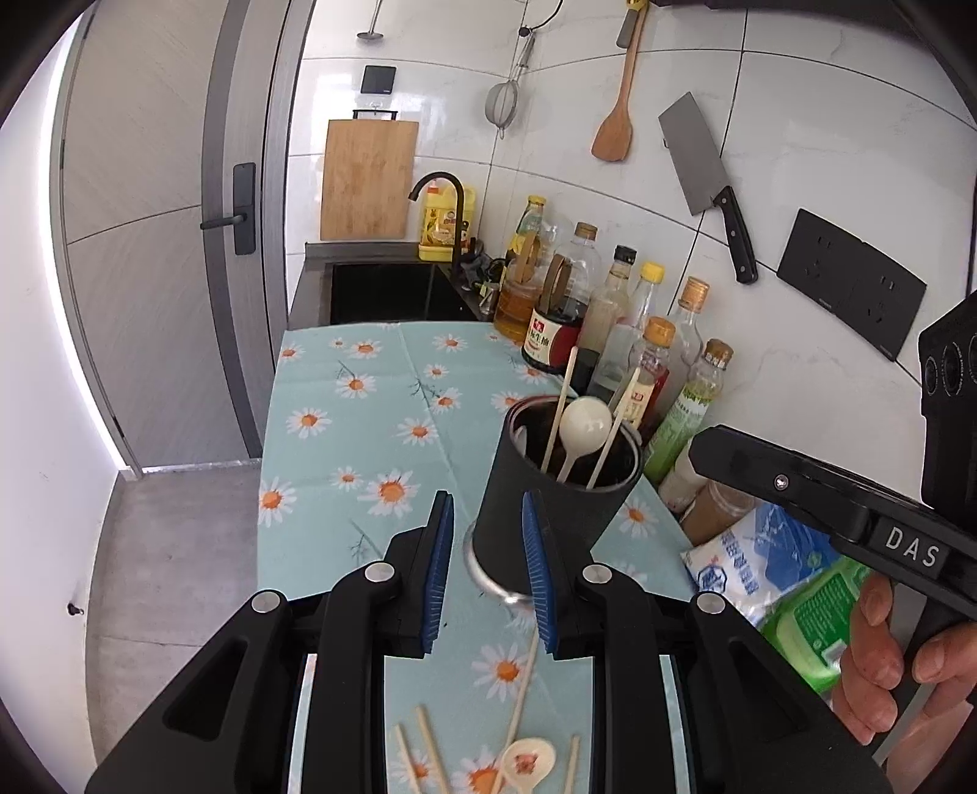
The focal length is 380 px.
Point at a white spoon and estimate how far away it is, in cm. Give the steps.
Location: (585, 426)
Opposite edges: (560, 439), (604, 441)
Size in pixels = √((604 - 560)² + (441 - 439)²) = 44 px
Actual size ≈ 3.6 cm
Distance = focal length × actual size / size in pixels = 380 × 3.6 / 44 = 31.1 cm
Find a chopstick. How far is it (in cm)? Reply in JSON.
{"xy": [422, 712], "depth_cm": 22.1}
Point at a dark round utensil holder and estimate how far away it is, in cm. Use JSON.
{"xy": [578, 511], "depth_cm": 23.7}
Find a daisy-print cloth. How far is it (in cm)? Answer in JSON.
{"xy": [381, 417], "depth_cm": 48.7}
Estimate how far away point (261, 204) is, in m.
0.821
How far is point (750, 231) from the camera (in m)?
0.339
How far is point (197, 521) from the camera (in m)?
1.102
